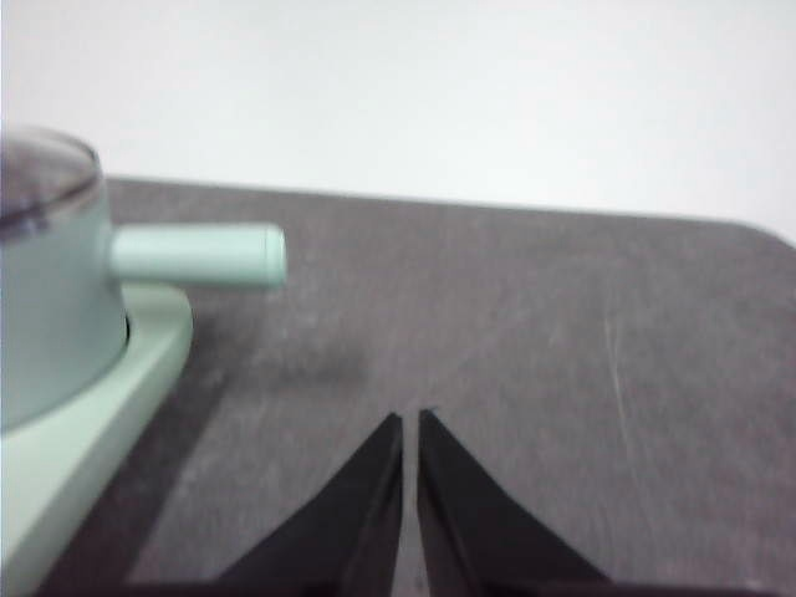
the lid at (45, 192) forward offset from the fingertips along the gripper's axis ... 12.5 centimeters
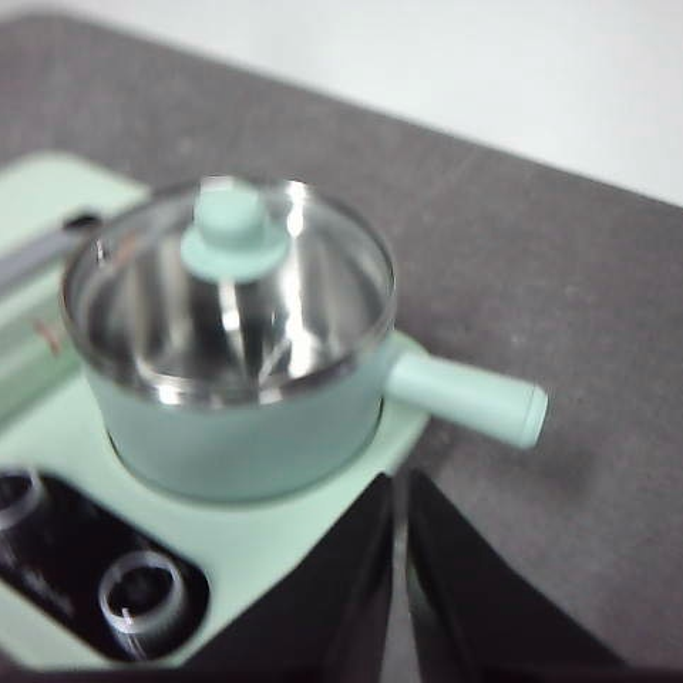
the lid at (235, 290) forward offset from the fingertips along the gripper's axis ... 19.7 centimeters
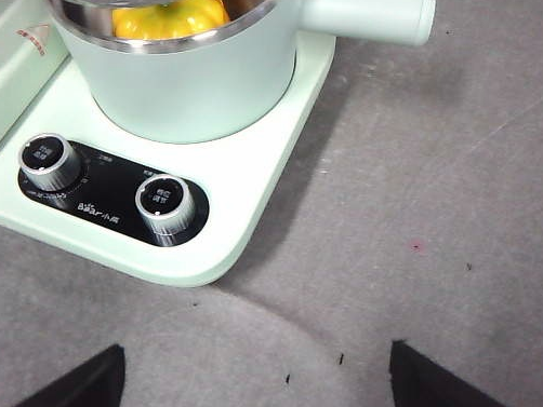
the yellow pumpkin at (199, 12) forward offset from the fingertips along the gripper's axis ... 24.7 centimeters
